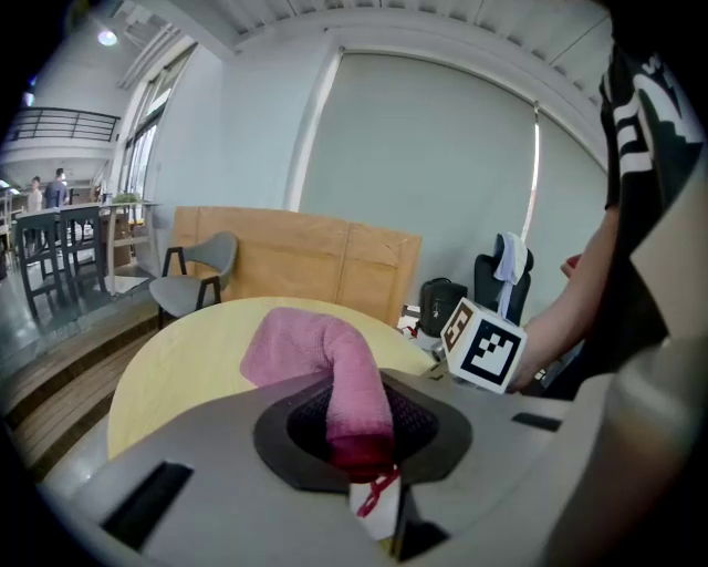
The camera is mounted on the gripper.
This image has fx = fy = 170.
(1) I want to know how far the pink cloth near 321,360 is from the camera. I need it in m. Roughly is fine. Use a full sentence.
Solution: The scene depth at the pink cloth near 321,360 is 0.11 meters.
(2) I want to know how far the point at 500,189 is from the camera. I need it in m. Roughly is fine. Use a full sentence.
Solution: The scene depth at the point at 500,189 is 0.92 meters.
(3) I want to know how far the point at 364,296 is from the camera. I need it in m. Roughly is fine. Use a full sentence.
Solution: The scene depth at the point at 364,296 is 1.00 meters.
(4) I want to know how far the point at 396,200 is from the camera. I need it in m. Roughly is fine. Use a full sentence.
Solution: The scene depth at the point at 396,200 is 1.04 meters.
(5) I want to know how far the point at 305,161 is from the camera. I need it in m. Roughly is fine. Use a full sentence.
Solution: The scene depth at the point at 305,161 is 0.99 meters.
(6) I want to know how far the point at 454,160 is from the camera. I need it in m. Roughly is fine. Use a full sentence.
Solution: The scene depth at the point at 454,160 is 0.91 meters.
(7) Do you think the point at 250,276 or the point at 283,344 is closer to the camera? Use a full sentence.
Solution: Between the point at 250,276 and the point at 283,344, the one more in the foreground is the point at 283,344.
(8) Estimate the distance that separates the pink cloth near 321,360 and the point at 364,296. I need it in m. Roughly is fine. Use a full sentence.
Solution: The straight-line distance between the pink cloth near 321,360 and the point at 364,296 is 0.89 meters.
